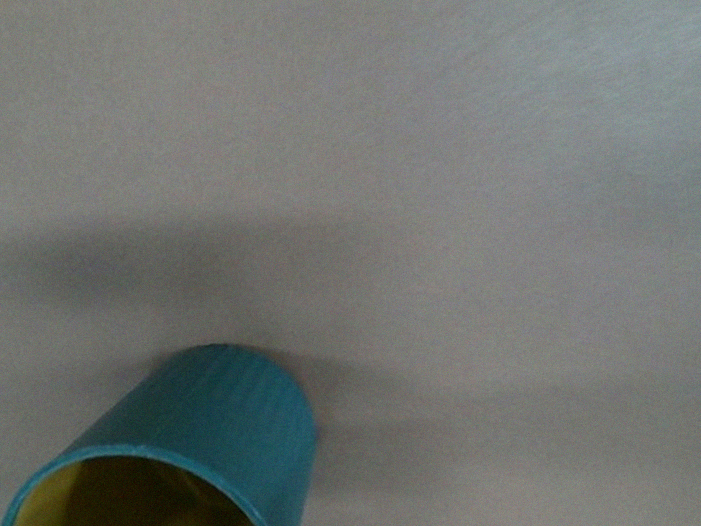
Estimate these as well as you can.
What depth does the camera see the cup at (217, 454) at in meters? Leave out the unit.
0.158
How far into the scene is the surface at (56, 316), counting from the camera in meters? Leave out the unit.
0.242
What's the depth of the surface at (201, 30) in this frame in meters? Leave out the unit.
0.220
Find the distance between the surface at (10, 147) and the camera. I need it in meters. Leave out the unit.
0.232
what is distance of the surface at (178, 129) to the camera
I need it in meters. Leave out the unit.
0.226
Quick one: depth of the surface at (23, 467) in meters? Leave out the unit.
0.255
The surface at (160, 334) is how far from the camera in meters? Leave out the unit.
0.240
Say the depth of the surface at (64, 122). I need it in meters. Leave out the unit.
0.228
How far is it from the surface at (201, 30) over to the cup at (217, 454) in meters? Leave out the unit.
0.143
